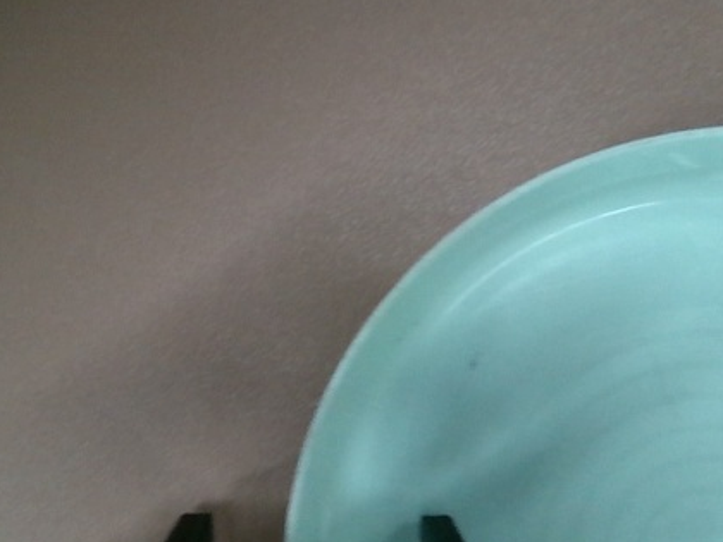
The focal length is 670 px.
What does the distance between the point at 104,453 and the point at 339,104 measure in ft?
0.319

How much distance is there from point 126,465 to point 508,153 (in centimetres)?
11.2

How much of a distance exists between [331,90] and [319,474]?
0.083 meters

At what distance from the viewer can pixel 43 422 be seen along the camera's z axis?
0.155 metres

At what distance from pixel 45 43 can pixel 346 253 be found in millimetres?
87

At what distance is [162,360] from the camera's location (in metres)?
0.153

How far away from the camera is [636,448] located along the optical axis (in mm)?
145

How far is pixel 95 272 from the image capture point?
155 mm

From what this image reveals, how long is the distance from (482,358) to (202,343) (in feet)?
0.208

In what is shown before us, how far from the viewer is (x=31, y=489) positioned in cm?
15.5

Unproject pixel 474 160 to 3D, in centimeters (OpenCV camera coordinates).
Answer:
(2.5, -2.4, 14.7)

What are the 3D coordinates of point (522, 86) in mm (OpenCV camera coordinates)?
(35, -40, 147)

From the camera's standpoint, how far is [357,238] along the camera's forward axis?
0.489 ft

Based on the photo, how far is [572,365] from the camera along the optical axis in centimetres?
14.6

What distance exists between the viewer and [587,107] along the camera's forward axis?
0.145m

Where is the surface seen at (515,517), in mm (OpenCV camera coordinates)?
(34, 54, 144)

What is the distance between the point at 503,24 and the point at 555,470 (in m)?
0.098

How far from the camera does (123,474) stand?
15.3cm
